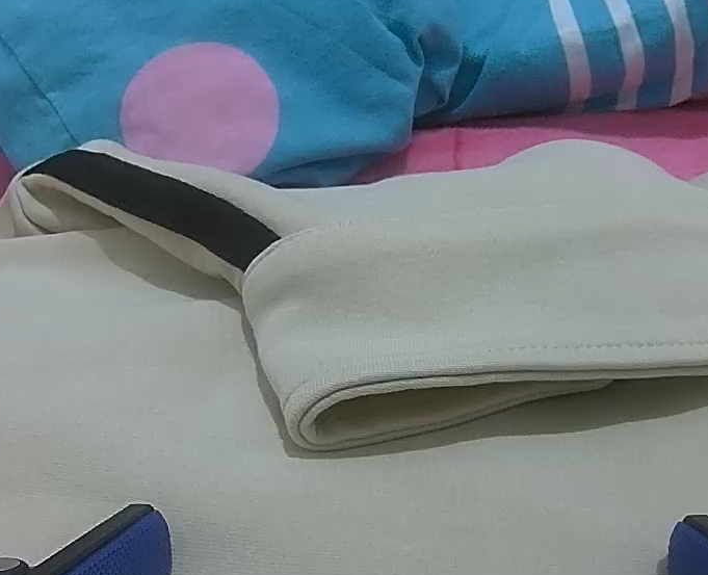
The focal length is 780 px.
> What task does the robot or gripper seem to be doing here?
It looks like it's folding or handling a cream garment.
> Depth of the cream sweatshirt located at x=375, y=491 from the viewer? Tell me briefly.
Around 166mm.
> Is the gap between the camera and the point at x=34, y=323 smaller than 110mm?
No
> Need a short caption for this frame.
Gripper tips over a partly folded cream garment with a black band, with blue and pink fabric behind.
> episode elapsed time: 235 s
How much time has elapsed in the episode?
235 s
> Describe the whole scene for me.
A cream garment is spread out with part of it folded over on top, and a black band runs along one edge of the fold. Behind it is bunched blue fabric with a pink dot and pale stripes, over some bright pink cloth. Two blue and black gripper tips poke in at the bottom corners.
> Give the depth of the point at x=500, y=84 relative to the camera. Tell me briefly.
Estimated at 343mm.
